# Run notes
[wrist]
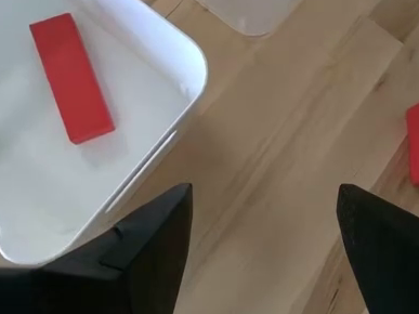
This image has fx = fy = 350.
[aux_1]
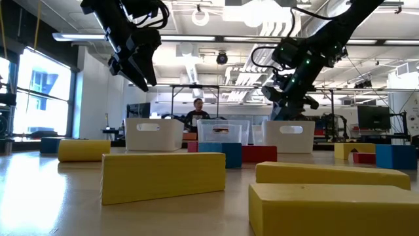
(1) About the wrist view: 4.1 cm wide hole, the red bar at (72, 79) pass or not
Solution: Yes.
